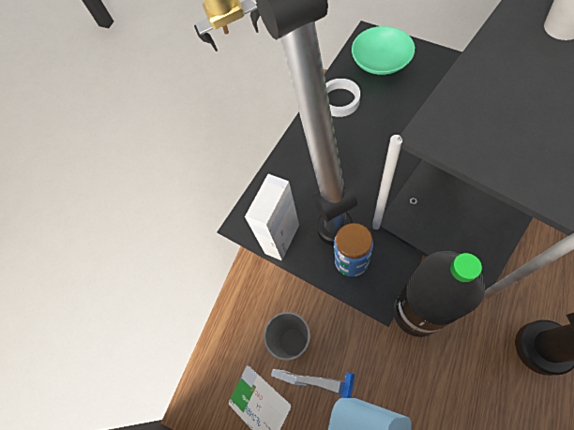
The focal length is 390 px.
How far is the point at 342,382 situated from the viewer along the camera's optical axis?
1.357 ft

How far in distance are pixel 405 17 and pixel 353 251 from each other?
6.601 feet

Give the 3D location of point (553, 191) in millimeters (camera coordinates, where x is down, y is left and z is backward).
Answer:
(-28, -322, -468)

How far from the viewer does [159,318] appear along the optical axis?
1.67 m

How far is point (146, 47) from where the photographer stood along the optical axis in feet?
7.67

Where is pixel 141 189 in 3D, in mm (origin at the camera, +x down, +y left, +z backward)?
(-124, 720, -1937)

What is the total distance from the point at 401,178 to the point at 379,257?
0.19 metres

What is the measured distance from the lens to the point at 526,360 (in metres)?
0.66

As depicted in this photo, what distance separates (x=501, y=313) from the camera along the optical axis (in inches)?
28.02

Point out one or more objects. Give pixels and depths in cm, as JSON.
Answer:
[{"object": "cup", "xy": [286, 335], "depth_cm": 73.8}, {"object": "box", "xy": [274, 216], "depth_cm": 64.7}, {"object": "card", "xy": [259, 405], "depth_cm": 47.5}]

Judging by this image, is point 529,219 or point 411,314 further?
point 529,219

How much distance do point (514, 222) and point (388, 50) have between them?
0.52 metres

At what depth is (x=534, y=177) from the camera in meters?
0.48

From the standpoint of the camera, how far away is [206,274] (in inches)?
67.66

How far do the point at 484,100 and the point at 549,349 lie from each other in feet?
1.33

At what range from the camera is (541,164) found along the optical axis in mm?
484

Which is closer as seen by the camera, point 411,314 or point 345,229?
point 411,314
